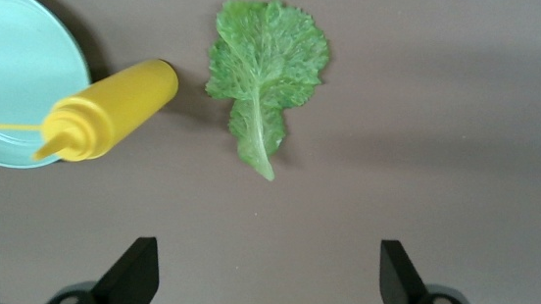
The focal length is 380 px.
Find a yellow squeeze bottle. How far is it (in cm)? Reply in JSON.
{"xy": [110, 109], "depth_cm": 27.3}
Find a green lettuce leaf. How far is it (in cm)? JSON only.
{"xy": [266, 76], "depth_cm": 36.5}
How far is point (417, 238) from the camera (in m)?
0.433
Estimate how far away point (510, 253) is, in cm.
43.0
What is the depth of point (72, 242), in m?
0.475
